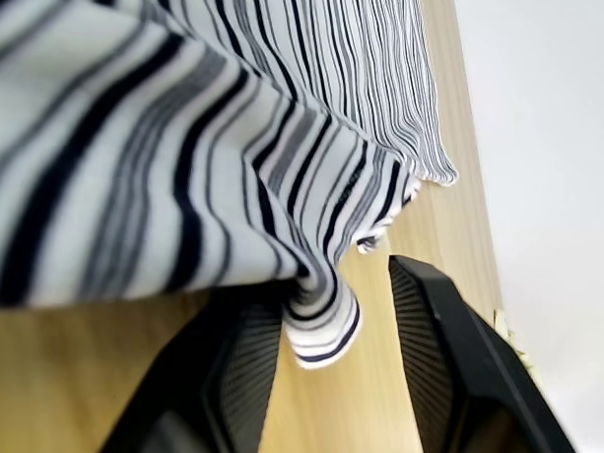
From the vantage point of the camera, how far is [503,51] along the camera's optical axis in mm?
519

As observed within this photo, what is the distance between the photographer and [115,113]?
0.268 feet

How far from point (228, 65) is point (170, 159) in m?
0.039

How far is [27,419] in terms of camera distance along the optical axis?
0.067 m

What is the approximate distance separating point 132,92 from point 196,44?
2.6 centimetres

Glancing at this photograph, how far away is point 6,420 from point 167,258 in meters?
0.050

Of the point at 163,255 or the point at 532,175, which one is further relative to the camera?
the point at 532,175

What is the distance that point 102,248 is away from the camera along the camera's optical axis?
0.071 m

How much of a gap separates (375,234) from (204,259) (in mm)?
103

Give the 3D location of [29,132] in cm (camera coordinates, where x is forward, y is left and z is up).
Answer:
(6.8, 6.0, 2.1)

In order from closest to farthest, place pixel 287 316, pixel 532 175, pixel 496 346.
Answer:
pixel 496 346
pixel 287 316
pixel 532 175

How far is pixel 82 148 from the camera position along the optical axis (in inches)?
2.90

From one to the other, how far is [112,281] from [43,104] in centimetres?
4.4

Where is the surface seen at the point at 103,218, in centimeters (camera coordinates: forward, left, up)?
(7.2, 4.7, 0.2)

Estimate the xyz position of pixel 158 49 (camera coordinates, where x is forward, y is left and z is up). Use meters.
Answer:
(0.089, 0.041, 0.050)

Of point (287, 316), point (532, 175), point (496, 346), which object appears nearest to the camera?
point (496, 346)

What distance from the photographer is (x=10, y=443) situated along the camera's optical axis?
0.064 m

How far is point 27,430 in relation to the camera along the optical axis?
0.067m

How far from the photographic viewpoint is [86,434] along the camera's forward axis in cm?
7.5

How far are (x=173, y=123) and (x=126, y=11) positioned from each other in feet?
0.103

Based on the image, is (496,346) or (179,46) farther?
(179,46)

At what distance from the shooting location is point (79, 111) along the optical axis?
7.6cm
